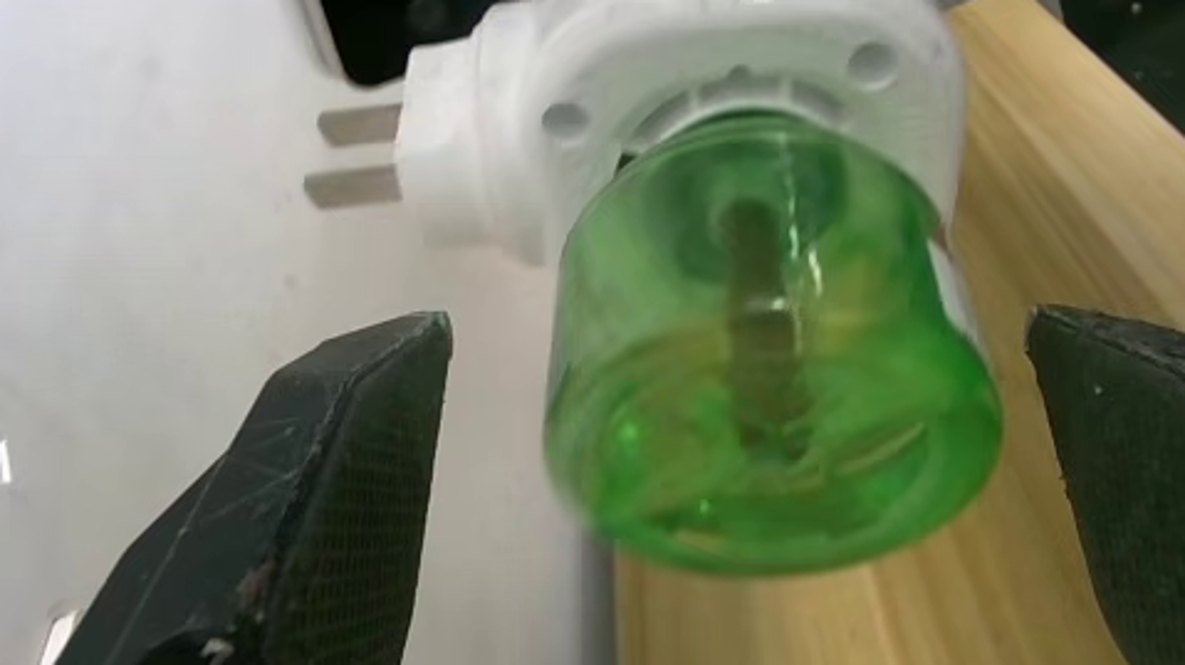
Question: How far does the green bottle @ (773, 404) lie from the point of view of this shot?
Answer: 9.1 centimetres

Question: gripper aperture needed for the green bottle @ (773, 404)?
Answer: 4.2 centimetres

